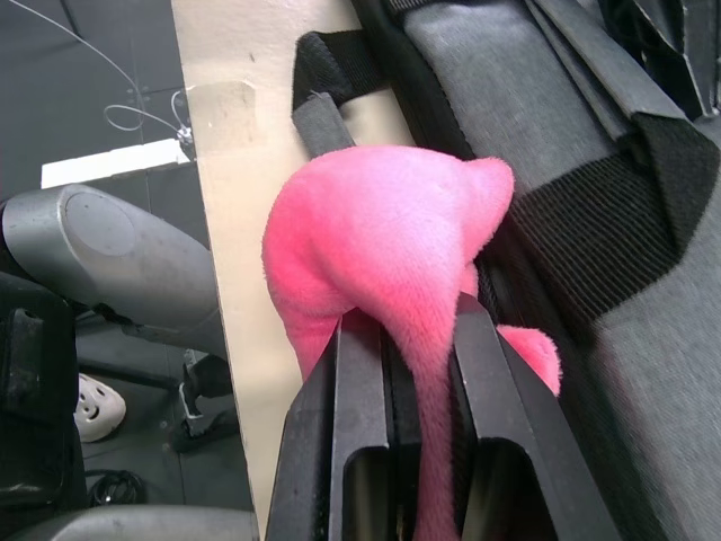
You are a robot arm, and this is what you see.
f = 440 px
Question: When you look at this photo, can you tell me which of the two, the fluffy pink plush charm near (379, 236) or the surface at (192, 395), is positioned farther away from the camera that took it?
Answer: the surface at (192, 395)

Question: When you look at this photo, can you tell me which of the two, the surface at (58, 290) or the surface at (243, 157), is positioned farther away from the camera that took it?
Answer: the surface at (58, 290)

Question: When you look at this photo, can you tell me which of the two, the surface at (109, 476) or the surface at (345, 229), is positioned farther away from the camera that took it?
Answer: the surface at (109, 476)

